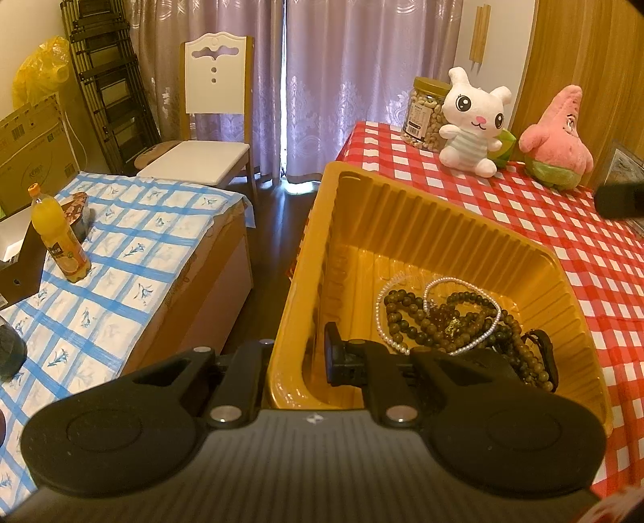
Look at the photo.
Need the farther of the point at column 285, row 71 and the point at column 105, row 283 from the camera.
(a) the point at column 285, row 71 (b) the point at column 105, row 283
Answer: (a)
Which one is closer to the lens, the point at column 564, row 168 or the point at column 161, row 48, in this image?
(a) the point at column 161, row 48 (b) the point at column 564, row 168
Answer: (b)
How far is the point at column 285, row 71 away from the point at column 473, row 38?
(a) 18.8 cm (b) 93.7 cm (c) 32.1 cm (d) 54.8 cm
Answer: (b)
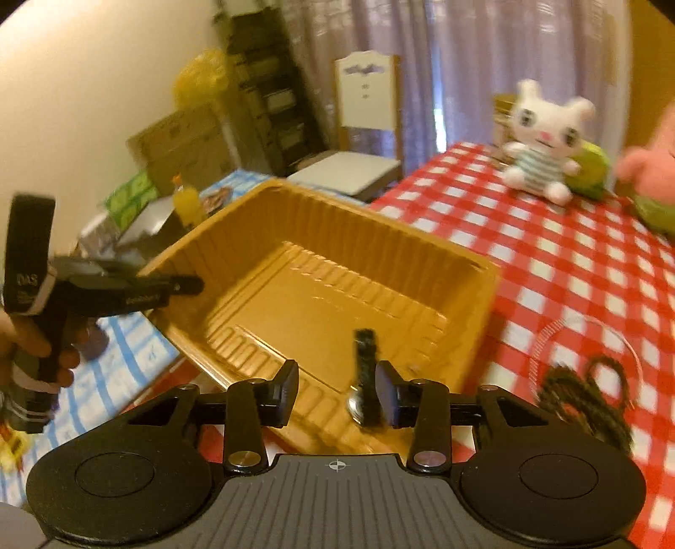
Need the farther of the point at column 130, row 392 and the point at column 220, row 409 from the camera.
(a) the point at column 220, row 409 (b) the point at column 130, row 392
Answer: (b)
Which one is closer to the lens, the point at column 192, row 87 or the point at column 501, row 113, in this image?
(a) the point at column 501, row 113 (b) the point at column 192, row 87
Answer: (a)
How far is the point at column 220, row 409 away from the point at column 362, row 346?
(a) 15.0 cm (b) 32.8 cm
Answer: (a)
